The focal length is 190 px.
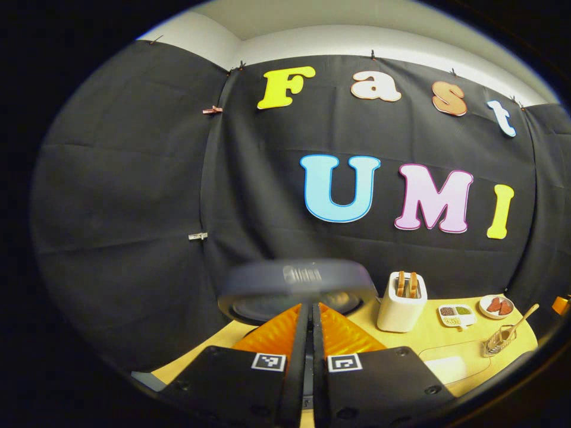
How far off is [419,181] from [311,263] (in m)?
0.701

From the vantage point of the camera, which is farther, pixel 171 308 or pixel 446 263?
pixel 171 308

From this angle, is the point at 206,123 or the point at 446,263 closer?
the point at 446,263

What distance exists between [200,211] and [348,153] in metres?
0.757

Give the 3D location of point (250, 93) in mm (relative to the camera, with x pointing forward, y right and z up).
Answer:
(879, -236, 788)

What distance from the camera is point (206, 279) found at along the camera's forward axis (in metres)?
0.882

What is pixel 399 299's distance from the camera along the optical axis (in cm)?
41.9

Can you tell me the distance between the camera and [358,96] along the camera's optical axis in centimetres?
66.5

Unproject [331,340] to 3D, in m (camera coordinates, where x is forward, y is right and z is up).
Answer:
(0.076, 0.021, -0.075)

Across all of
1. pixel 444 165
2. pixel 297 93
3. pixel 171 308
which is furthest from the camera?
pixel 297 93

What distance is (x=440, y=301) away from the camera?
52.0 cm

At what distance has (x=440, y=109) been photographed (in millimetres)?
510

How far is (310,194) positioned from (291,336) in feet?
2.435

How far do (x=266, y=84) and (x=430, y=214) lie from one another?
44.75 inches

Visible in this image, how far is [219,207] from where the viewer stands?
35.61 inches

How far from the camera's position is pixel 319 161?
30.66 inches

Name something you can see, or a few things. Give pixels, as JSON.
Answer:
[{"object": "holder", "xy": [498, 340]}]

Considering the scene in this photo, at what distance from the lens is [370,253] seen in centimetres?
70.6
